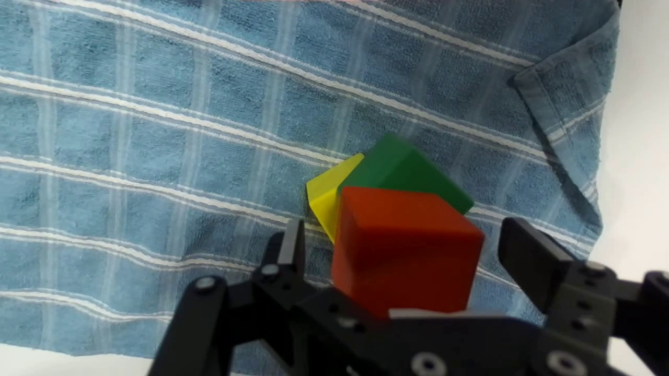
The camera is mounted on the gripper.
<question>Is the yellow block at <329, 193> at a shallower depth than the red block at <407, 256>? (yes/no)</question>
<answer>No</answer>
